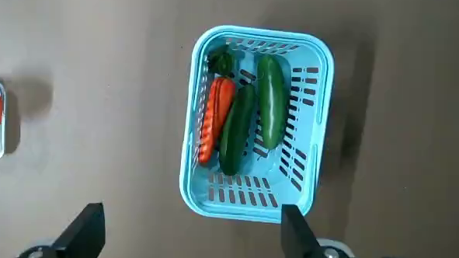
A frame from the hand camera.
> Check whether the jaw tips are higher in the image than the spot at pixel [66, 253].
Yes.
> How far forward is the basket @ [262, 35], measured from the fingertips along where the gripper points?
About 27.8 centimeters.
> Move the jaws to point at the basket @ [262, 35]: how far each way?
Right: 7.8 centimeters / up: 11.5 centimeters.
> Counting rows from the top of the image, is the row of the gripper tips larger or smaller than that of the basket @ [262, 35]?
Larger.
